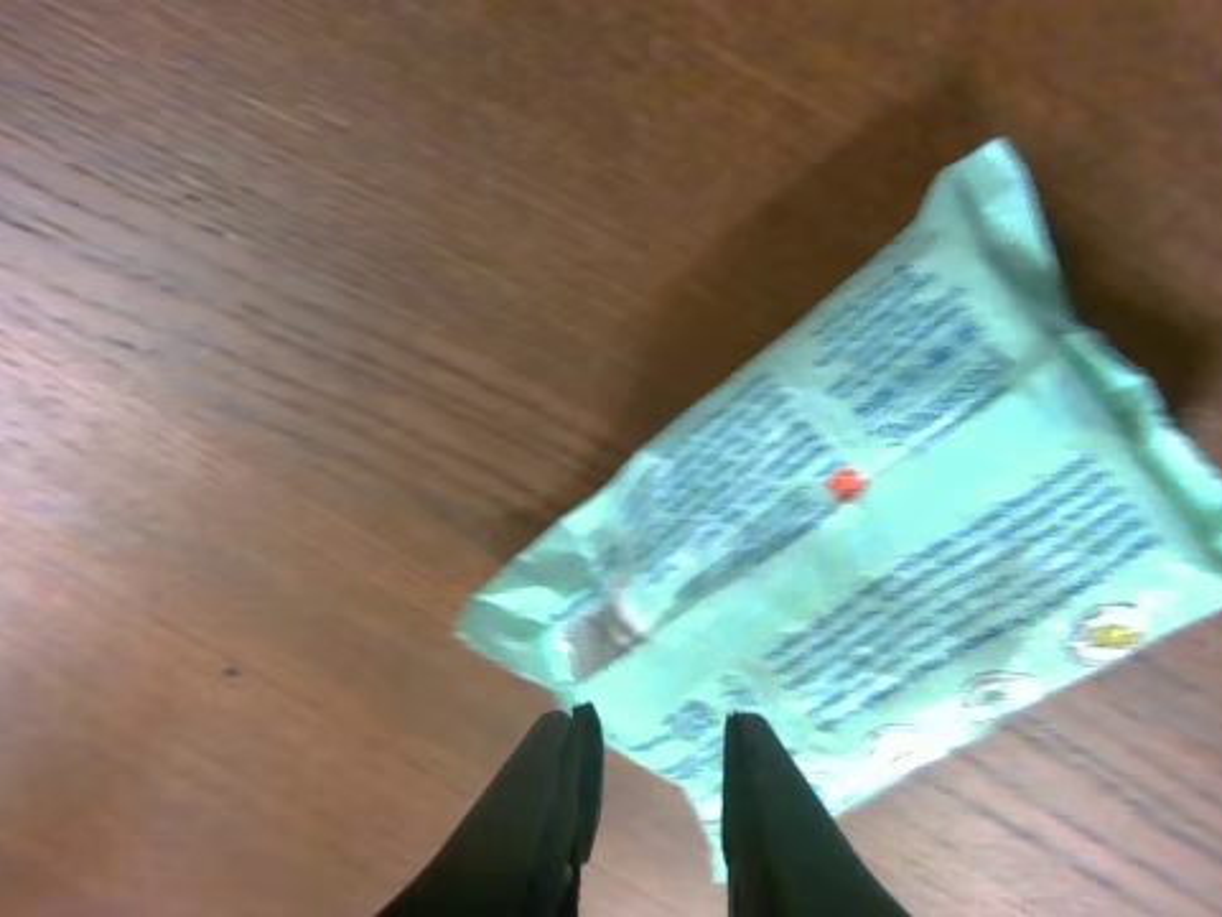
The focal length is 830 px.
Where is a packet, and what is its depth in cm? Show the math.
Location: (922, 520)
Edge pixels: (647, 765), (1131, 370)
Apparent span = √((1131 − 647)² + (765 − 370)²) = 625 px
Physical span ≈ 10.7 cm
Depth = focal length × physical span / apparent span = 830 × 10.7 / 625 = 14.2 cm
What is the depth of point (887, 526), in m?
0.132
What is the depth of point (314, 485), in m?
0.180
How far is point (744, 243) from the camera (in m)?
0.147
